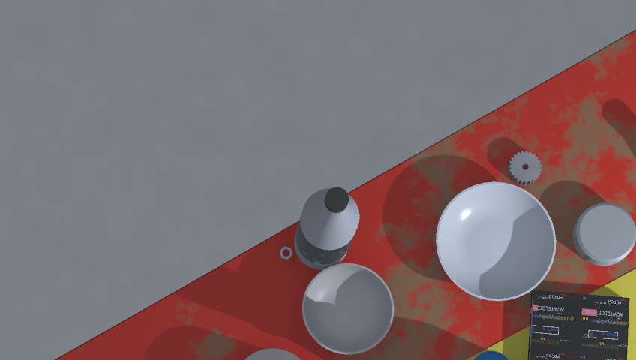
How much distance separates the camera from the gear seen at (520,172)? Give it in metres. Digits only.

3.05

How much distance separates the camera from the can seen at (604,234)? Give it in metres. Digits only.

3.02

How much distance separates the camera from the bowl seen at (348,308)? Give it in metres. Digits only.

3.01

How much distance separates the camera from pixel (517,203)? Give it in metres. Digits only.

3.04

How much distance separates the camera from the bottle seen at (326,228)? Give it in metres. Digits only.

2.81

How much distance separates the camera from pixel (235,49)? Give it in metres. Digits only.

3.77

